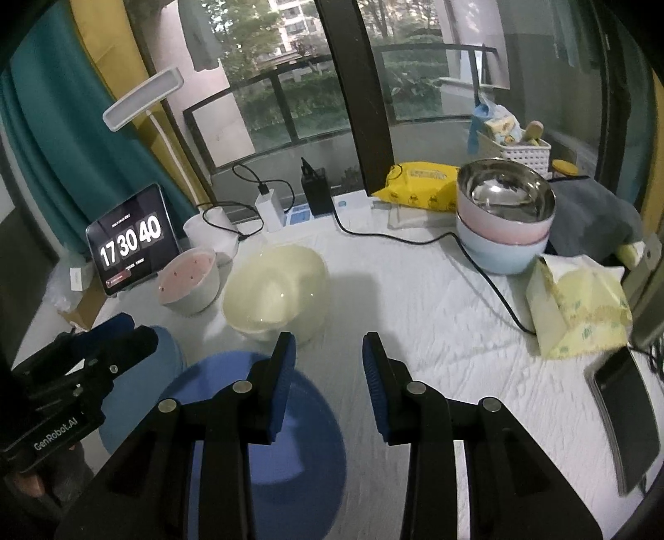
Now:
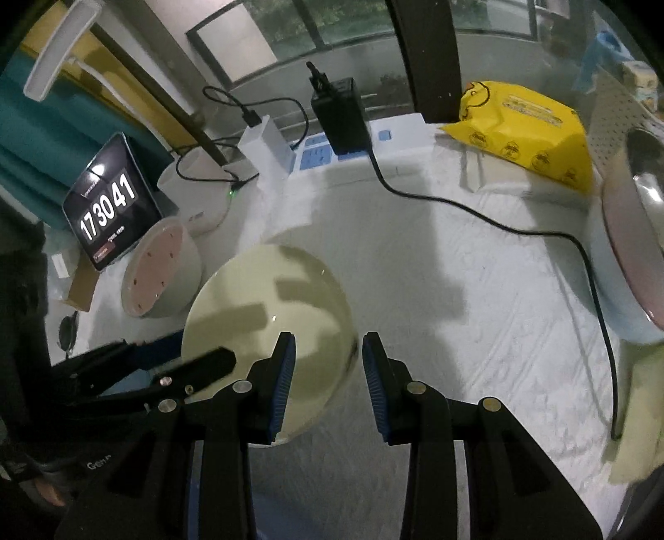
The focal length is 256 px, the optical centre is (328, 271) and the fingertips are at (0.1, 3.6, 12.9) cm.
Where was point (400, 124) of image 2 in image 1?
[351, 197]
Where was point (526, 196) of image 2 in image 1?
[426, 224]
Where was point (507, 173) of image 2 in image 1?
[413, 213]
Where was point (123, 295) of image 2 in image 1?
[146, 300]
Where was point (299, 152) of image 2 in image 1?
[289, 215]
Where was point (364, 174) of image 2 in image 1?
[331, 225]
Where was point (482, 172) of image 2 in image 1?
[399, 216]
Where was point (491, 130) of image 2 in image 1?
[400, 190]
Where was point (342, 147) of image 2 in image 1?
[317, 210]
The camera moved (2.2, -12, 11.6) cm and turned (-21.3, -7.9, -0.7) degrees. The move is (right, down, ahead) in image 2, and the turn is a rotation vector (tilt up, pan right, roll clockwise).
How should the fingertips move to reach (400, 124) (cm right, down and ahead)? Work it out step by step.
Match in image 1: (351, 197)
Lens distortion: too large to triangulate
Depth by eye ≈ 22.4 cm
Right of the camera ≈ 7.3 cm
Down from the camera ≈ -15.0 cm
Offset = (right, down, depth) - fingertips = (7.3, -15.0, 22.4) - (0.1, 3.6, 12.9) = (7.2, -18.6, 9.5) cm
Between the fingers? no
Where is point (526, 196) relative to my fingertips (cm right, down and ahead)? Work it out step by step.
Match in image 1: (426, 224)
Lens distortion: too large to triangulate
Depth by eye ≈ 16.0 cm
Right of the camera ≈ 16.5 cm
Down from the camera ≈ -6.3 cm
Offset = (right, down, depth) - fingertips = (16.5, -6.3, 16.0) - (0.1, 3.6, 12.9) = (16.4, -9.9, 3.1) cm
Between the fingers? no
